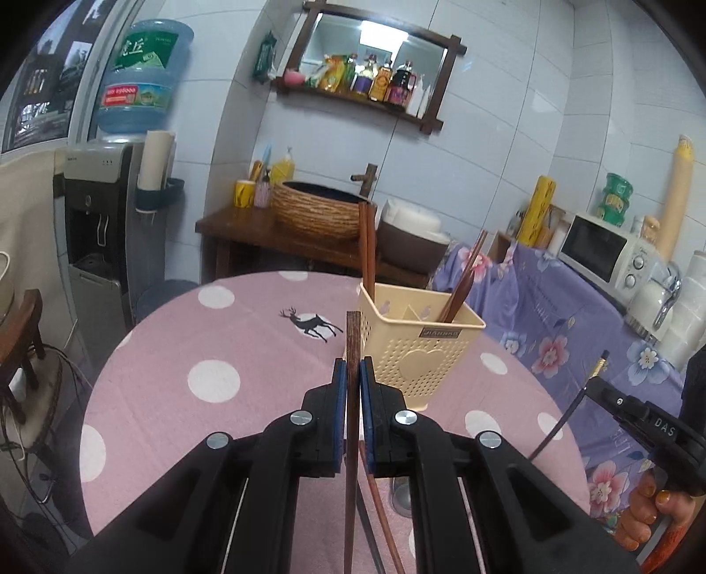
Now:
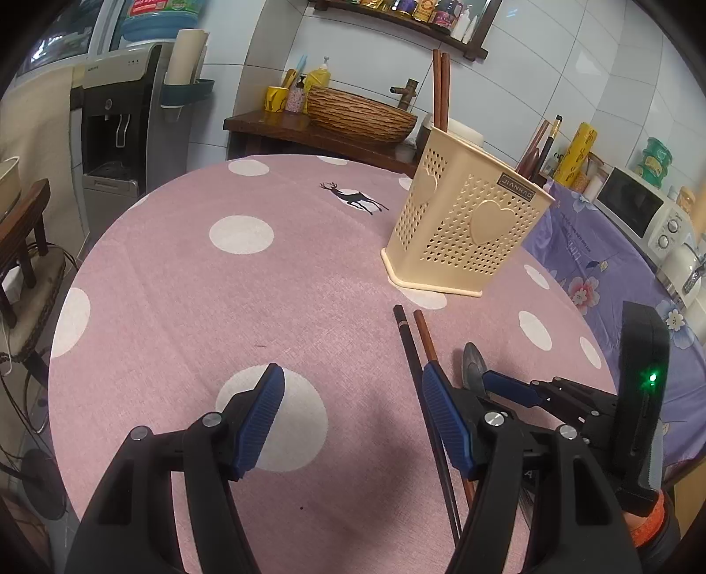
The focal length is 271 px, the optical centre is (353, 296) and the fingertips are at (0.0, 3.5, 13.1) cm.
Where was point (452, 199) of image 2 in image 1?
[378, 358]
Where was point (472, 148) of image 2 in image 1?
[390, 320]
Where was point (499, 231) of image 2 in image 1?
[430, 366]
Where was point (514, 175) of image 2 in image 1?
[435, 326]
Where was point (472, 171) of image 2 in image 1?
[393, 335]
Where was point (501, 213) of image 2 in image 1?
[428, 355]
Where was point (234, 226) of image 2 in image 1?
[206, 373]
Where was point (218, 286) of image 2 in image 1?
[200, 432]
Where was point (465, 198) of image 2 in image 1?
[390, 355]
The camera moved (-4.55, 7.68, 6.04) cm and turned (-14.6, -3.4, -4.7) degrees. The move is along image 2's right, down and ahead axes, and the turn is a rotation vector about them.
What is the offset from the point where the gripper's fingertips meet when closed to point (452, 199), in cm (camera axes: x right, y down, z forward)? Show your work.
Same point in image 1: (378, 358)
Lens distortion: too large to triangulate
Depth by eye ≈ 20.5 cm
Right of the camera ≈ 8.2 cm
Down from the camera ≈ -8.0 cm
From the fingertips = (right, down, depth) − fingertips = (8.2, -8.0, 20.5) − (0.0, 3.5, 13.1) = (8.2, -11.5, 7.4) cm
Between the fingers? no
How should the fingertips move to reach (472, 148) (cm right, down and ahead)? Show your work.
Same point in image 1: (390, 320)
Lens distortion: too large to triangulate
Depth by eye ≈ 17.0 cm
Right of the camera ≈ 9.1 cm
Down from the camera ≈ -11.3 cm
From the fingertips = (right, down, depth) − fingertips = (9.1, -11.3, 17.0) − (0.0, 3.5, 13.1) = (9.1, -14.8, 3.9) cm
Between the fingers? no
